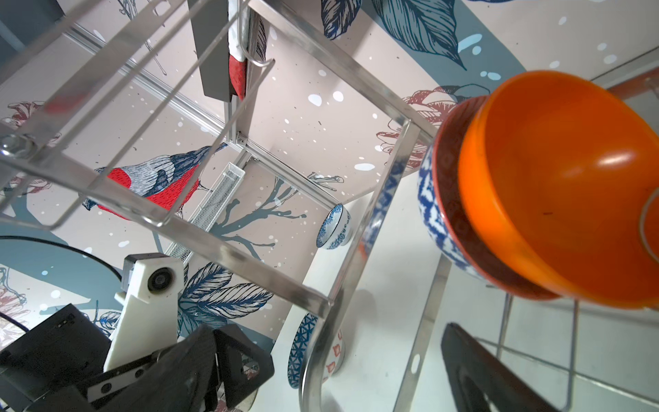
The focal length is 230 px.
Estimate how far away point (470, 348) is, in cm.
7.7
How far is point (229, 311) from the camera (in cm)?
69.1
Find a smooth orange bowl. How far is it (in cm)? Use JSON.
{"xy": [559, 163], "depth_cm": 14.1}
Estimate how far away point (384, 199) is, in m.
0.171
